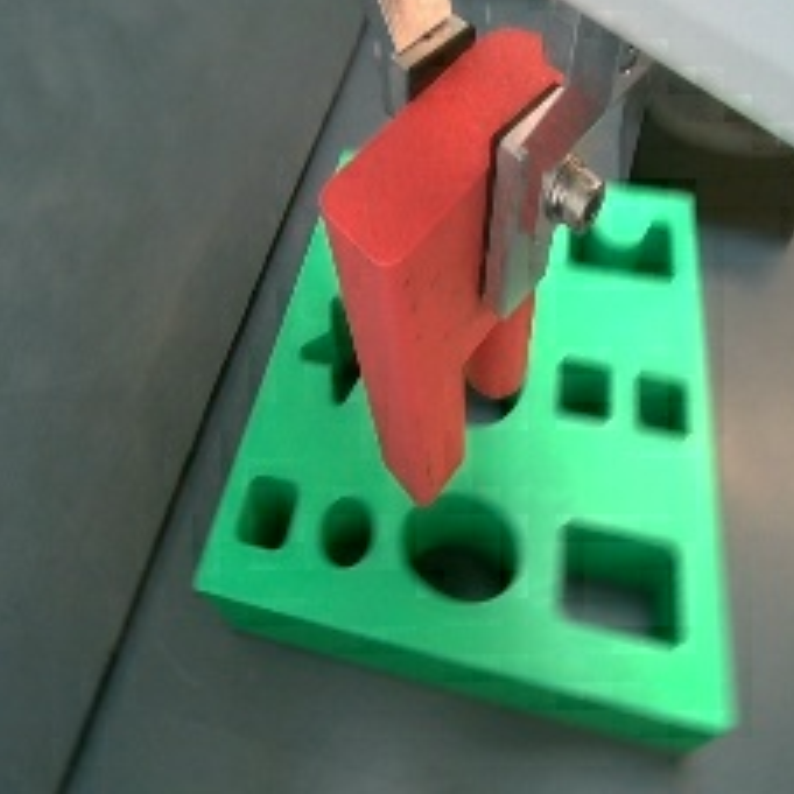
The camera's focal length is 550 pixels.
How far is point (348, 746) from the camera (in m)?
0.260
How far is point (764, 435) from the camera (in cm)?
32.3
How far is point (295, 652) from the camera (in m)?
0.281
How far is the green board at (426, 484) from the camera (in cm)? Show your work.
True span ~ 23.7 cm
Edges: (222, 501), (710, 462)
Span in the image = sqrt((710 - 222)**2 + (501 - 462)**2) = 490 px
Depth = focal length * true span / span in the image = 550 * 23.7 / 490 = 26.6 cm
